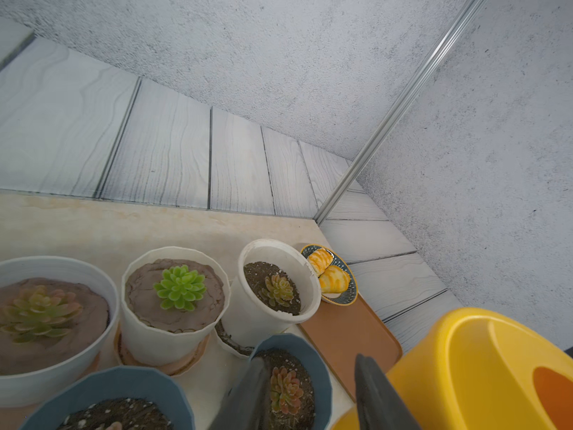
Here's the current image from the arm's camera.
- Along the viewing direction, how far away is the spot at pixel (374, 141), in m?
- Seen from the camera, the spot at pixel (374, 141) lies at a depth of 0.786 m.
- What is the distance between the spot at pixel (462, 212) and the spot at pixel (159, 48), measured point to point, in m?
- The actual distance between the spot at pixel (462, 212) and the spot at pixel (159, 48) is close to 0.748 m.
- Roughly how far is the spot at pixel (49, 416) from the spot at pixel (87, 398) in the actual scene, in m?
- distance from the spot at pixel (49, 416) to the spot at pixel (87, 398) is roughly 0.030 m
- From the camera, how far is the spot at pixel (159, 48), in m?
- The estimated depth of the spot at pixel (159, 48) from the camera is 0.441 m.
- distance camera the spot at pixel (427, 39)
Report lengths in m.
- Seen from the camera, the spot at pixel (427, 39) lies at a depth of 0.647 m.
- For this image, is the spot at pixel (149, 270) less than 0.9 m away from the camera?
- yes
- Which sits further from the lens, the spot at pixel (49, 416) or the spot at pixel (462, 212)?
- Checking the spot at pixel (462, 212) against the spot at pixel (49, 416), the farther from the camera turns out to be the spot at pixel (462, 212).
